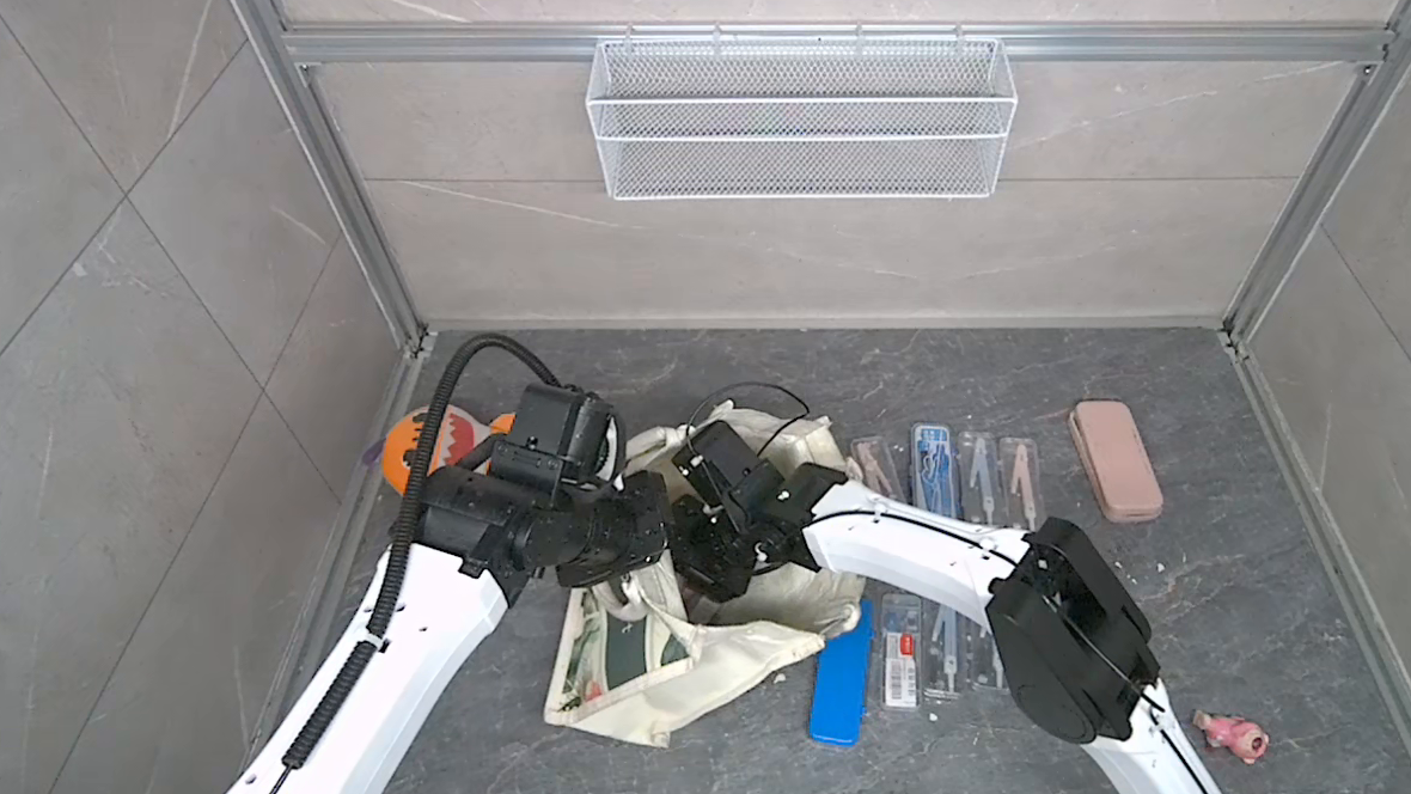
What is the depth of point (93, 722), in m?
0.713
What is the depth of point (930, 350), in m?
1.209
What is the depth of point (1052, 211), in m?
1.115
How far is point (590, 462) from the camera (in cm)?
60.2
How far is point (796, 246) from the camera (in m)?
1.168
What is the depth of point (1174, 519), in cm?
103.5
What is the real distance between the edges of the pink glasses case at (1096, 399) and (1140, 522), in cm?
16.5
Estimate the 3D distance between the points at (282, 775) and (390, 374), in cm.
91.9
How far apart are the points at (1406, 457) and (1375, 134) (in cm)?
37.3
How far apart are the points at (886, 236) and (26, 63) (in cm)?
86.4
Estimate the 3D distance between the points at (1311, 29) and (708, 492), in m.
0.811
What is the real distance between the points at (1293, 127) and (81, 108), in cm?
120.9
